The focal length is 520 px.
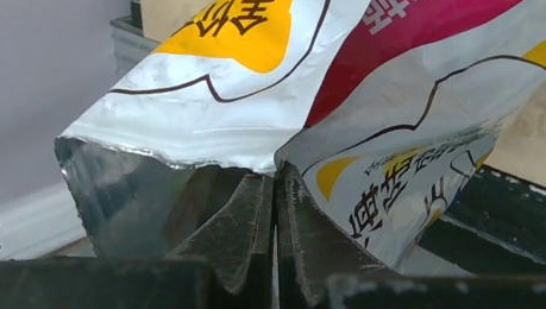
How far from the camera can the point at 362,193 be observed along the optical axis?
0.190 metres

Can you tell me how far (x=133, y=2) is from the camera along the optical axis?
2.378 feet

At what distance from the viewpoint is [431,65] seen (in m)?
0.188

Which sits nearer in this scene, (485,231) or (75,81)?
(485,231)

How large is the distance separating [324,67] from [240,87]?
28 millimetres

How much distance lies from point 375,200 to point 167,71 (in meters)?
0.091

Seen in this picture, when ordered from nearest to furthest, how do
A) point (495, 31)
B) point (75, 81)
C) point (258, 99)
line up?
point (258, 99), point (495, 31), point (75, 81)

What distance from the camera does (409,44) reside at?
0.180 m

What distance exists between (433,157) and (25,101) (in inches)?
24.43

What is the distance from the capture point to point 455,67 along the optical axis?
0.197 m

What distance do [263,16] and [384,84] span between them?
48 millimetres

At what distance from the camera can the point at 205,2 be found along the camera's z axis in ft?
1.961

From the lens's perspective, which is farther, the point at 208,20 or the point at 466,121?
the point at 466,121

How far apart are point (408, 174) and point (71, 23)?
24.13 inches

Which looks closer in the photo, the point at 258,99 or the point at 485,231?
the point at 258,99

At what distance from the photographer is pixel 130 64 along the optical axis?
0.751m

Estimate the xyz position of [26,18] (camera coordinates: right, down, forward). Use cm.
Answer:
(-31.2, -17.3, 64.4)

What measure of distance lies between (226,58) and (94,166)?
0.059 metres

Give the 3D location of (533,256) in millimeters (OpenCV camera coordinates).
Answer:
(221, 86, 441)

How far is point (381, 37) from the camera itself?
17.3 centimetres

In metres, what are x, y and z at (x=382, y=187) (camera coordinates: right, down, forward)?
(0.042, 0.012, 0.198)

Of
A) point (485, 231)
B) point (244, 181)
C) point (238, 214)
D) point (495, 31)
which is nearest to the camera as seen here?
point (238, 214)

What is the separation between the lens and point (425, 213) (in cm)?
22.8
